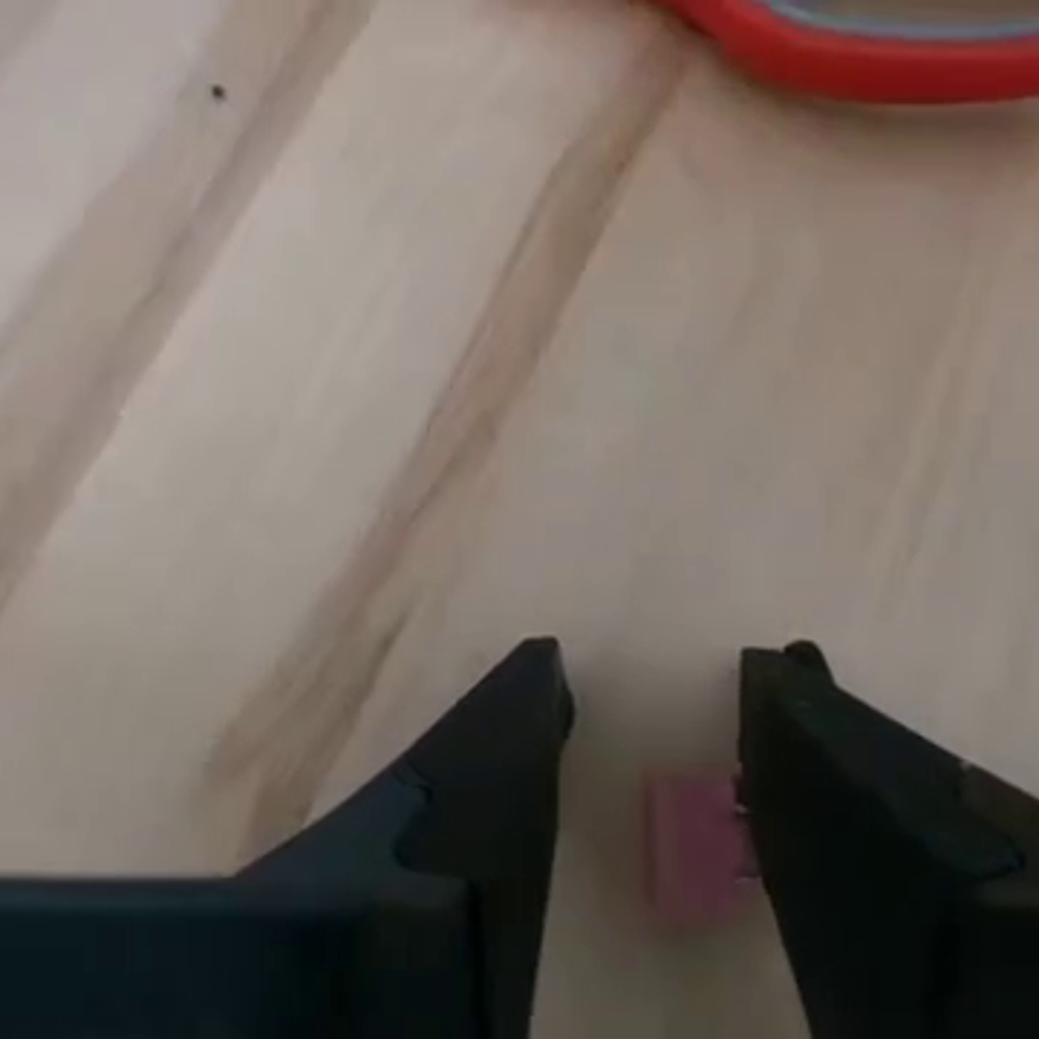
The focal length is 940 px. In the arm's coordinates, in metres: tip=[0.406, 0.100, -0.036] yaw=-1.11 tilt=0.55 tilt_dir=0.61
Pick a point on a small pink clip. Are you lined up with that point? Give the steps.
Small pink clip: at (691, 849)
Going straight down, the gripper lands at: (639, 685)
Error right in the image ≈ 0.005 m
Error up in the image ≈ -0.015 m
Image right, in the arm's axes = (cos(yaw), sin(yaw)) = (cos(-1.11), sin(-1.11)) = (0.445, -0.896)
Image up, in the arm's axes = (-sin(yaw), cos(yaw)) = (0.896, 0.445)
Move = error right × image right + error up × image up = 0.005 × (0.445, -0.896) + (-0.015) × (0.896, 0.445) = (-0.011, -0.011) m
Target = tip + move = (0.406, 0.100) + (-0.011, -0.011) = (0.395, 0.089) m
Distance to move = √((-0.011)² + (-0.011)²) = 0.016 m
Lined up (within 0.02 m)? 0.016 < 0.02, so yes
